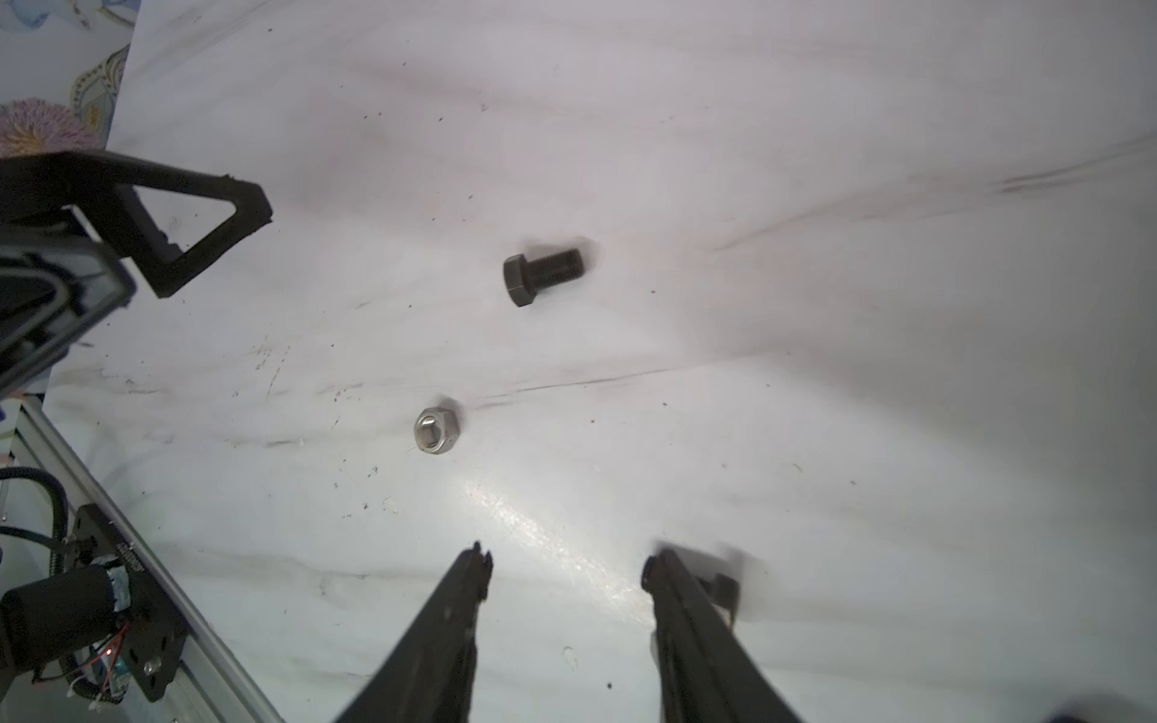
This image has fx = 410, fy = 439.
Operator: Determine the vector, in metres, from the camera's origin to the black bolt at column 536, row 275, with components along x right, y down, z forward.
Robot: (-0.014, -0.033, 0.211)
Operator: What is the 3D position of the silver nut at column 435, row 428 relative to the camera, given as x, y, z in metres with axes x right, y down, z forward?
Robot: (-0.076, 0.047, 0.242)
